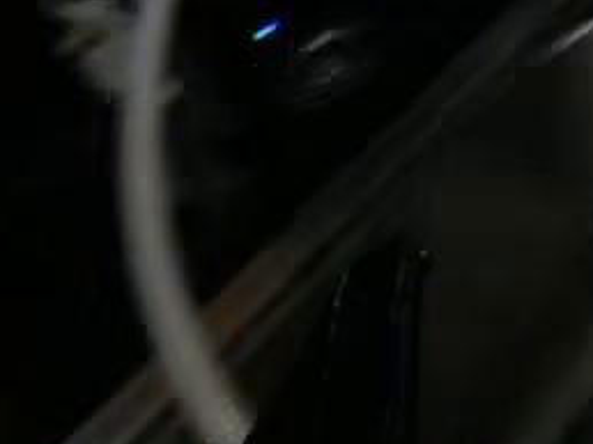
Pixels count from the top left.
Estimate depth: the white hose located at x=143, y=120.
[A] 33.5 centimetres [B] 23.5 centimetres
A

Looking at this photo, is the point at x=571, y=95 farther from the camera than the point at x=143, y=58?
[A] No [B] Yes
B

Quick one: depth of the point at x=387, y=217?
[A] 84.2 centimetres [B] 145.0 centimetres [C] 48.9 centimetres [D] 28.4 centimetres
C

